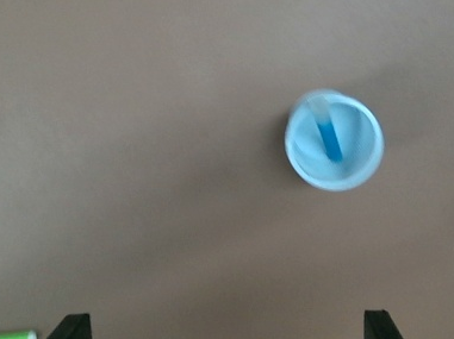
<question>Left or right of the claw is the bright blue felt marker @ (x=318, y=102)?
A) left
B) right</question>
<answer>B</answer>
<question>gripper pushed 470 millimeters where it points... still short of the bright blue felt marker @ (x=318, y=102)?
A) No
B) Yes</question>
<answer>A</answer>
